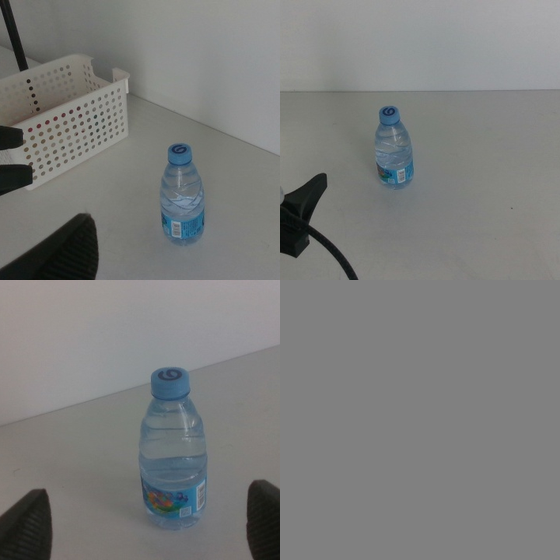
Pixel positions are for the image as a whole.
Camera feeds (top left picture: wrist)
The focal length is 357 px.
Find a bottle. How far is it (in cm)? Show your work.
Position in the image: (183, 194)
Edges: (160, 192), (203, 192)
Apparent size = 203 - 160 = 43 px
True size ≈ 6.0 cm
Depth = focal length · true size / apparent size = 357 · 6.0 / 43 = 49.8 cm
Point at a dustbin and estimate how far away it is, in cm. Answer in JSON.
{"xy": [53, 110], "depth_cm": 58.8}
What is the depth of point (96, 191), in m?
0.637
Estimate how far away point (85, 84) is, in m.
0.823
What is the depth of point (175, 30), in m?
0.728
